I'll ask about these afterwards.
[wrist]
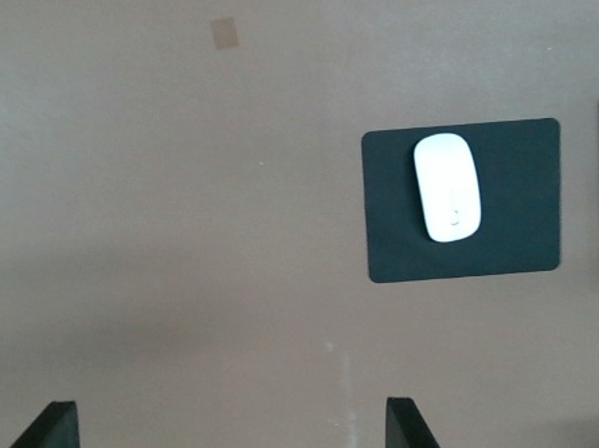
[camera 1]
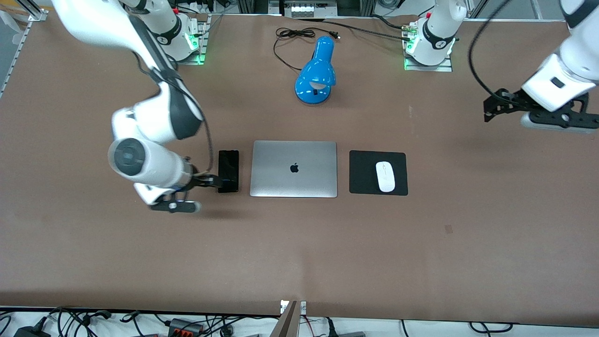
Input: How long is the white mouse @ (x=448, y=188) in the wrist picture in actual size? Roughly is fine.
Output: 0.11 meters.
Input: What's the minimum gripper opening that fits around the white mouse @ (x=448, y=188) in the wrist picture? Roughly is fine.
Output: 0.06 meters.
